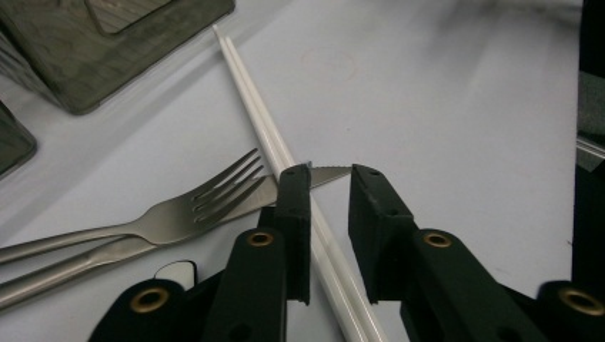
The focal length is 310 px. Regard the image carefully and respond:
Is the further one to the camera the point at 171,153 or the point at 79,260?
the point at 171,153

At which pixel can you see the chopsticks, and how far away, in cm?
(264, 121), 18.1 cm

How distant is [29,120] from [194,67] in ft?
0.315

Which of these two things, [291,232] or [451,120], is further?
[451,120]

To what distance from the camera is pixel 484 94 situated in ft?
0.704

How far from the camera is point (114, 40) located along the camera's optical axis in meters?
0.168

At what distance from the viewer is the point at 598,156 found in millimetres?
1041

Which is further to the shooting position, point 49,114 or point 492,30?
point 492,30

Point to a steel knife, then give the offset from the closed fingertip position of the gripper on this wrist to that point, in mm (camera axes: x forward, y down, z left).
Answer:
[331, 173], offset (52, -5, -6)

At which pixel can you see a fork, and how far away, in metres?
(206, 204), 0.146 metres

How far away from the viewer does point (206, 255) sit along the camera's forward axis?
135 mm

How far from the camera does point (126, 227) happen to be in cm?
13.4

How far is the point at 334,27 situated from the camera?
24.5cm

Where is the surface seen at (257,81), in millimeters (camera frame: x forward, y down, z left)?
(202, -58, 29)

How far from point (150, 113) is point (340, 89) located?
4.65 inches

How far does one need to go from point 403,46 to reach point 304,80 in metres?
0.091

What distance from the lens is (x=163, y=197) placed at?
5.90 inches

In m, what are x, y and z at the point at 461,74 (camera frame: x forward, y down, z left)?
(0.225, -0.070, -0.118)

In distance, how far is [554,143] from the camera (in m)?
0.194

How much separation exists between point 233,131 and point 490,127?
0.161 m
